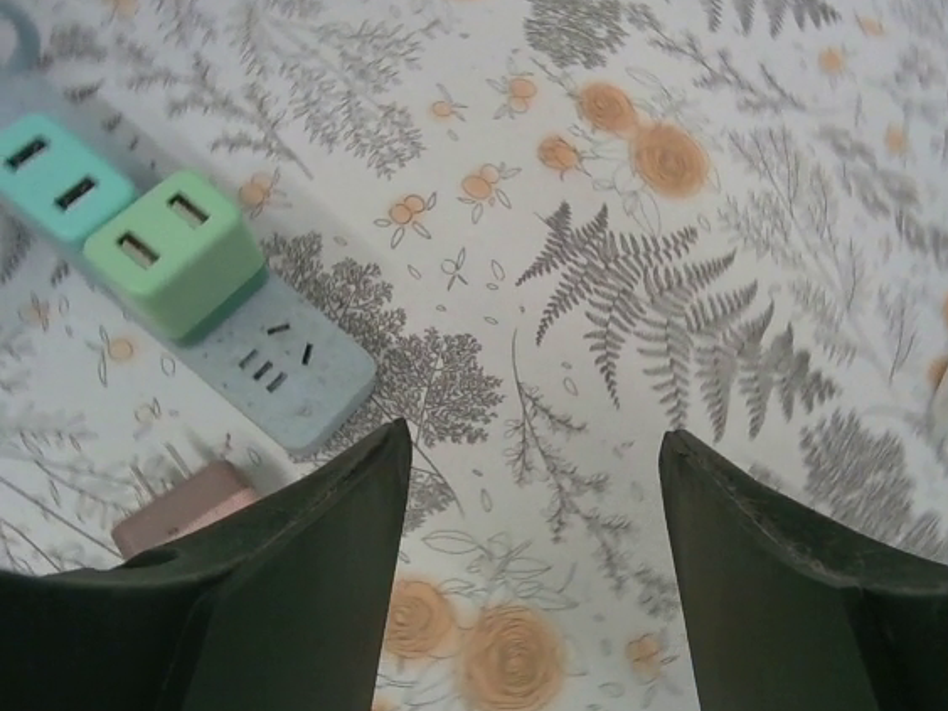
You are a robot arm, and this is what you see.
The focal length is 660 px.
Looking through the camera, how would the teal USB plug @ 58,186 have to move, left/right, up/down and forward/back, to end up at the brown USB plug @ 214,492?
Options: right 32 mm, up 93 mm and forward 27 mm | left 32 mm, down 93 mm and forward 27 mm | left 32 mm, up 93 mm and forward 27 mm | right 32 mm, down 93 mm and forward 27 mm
right 32 mm, down 93 mm and forward 27 mm
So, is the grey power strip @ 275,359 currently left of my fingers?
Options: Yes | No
Yes
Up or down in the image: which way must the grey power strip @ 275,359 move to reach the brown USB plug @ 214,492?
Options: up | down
down
